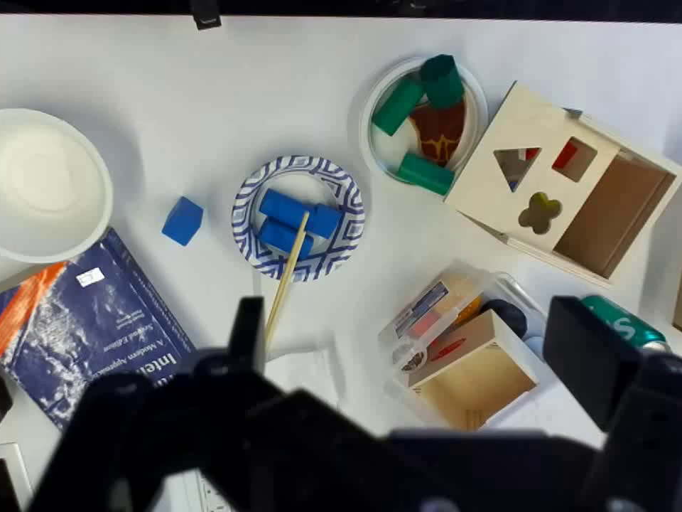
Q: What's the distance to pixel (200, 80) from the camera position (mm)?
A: 541 mm.
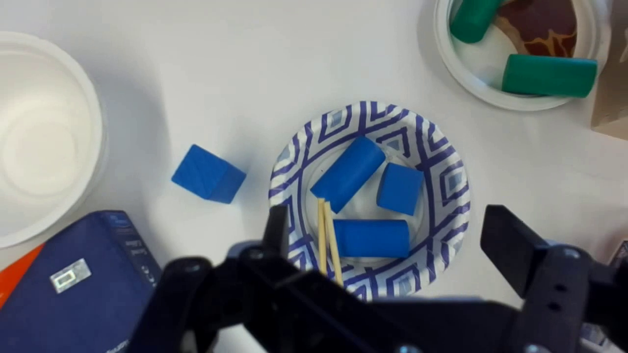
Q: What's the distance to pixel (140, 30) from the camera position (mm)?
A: 312 mm.
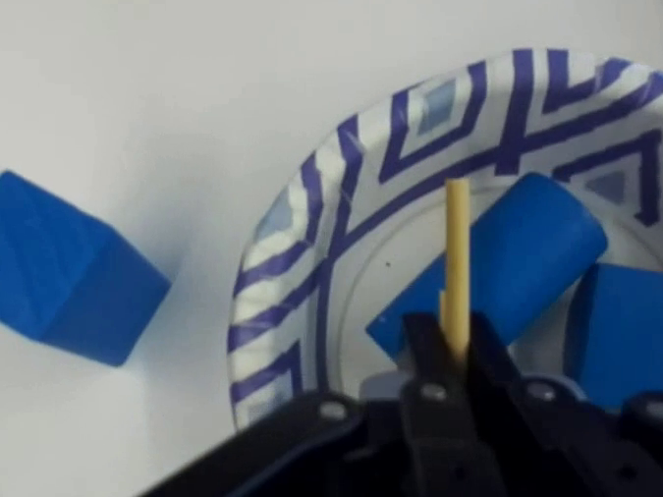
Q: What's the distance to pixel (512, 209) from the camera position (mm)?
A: 187 mm.
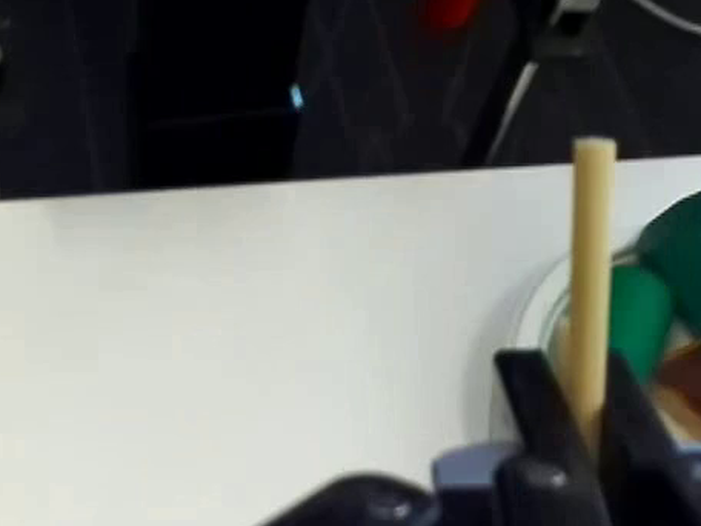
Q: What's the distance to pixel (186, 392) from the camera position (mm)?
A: 366 mm.
